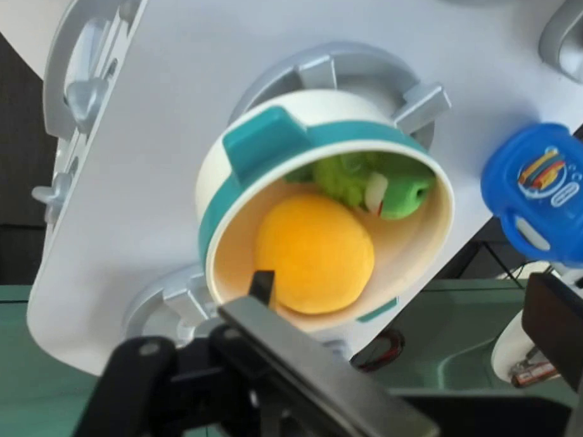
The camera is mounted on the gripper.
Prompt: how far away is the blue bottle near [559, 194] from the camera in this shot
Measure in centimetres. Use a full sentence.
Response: From the viewpoint of this photo, the blue bottle near [559, 194] is 27.6 centimetres away.

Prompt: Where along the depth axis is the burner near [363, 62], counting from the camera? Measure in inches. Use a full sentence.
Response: From the lens, the burner near [363, 62] is about 9.5 inches away.

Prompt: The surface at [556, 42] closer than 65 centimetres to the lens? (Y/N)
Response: Y

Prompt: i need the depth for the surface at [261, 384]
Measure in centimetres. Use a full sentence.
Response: The surface at [261, 384] is at a depth of 9.5 centimetres.

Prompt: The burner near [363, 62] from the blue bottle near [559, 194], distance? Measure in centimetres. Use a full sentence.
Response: Going straight from the burner near [363, 62] to the blue bottle near [559, 194] covers 14.7 centimetres.

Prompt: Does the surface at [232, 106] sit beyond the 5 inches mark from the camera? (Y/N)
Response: Y

